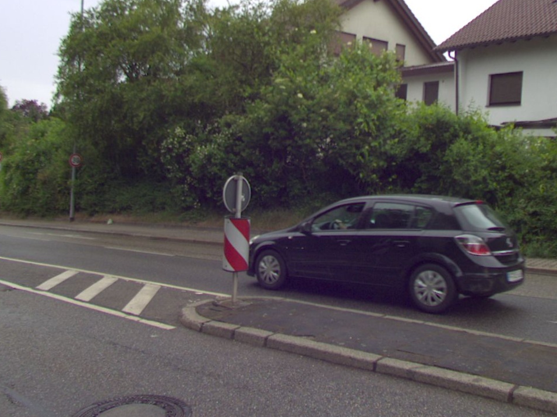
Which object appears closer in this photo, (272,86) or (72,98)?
(272,86)

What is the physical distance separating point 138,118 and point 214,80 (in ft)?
10.7

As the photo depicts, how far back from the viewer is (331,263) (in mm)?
8015

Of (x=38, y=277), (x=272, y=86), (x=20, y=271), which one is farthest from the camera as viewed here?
(x=272, y=86)

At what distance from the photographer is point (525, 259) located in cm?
638

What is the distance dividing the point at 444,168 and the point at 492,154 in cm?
119

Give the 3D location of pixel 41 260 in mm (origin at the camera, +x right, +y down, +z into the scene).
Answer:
(-5054, 1063, 12503)

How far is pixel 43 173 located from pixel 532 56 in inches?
901

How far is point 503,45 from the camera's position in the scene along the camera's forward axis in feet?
78.4

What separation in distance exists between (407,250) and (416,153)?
1003 cm

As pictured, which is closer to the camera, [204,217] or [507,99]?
[204,217]

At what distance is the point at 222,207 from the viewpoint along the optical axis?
21.9m

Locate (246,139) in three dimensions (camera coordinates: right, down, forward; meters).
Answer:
(-1.01, -2.15, 18.39)

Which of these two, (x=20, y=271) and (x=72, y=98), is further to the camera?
(x=72, y=98)

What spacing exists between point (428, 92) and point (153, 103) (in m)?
15.2

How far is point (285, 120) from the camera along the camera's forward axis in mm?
17646

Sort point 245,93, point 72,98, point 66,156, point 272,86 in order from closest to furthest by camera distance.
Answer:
1. point 272,86
2. point 245,93
3. point 72,98
4. point 66,156

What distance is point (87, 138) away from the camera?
898 inches

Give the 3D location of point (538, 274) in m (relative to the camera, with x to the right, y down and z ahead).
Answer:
(2.80, 0.68, 6.29)

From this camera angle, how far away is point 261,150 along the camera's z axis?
61.7 feet

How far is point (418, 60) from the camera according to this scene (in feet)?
112

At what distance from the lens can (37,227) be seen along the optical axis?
25.8 metres

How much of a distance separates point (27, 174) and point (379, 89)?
20700 millimetres
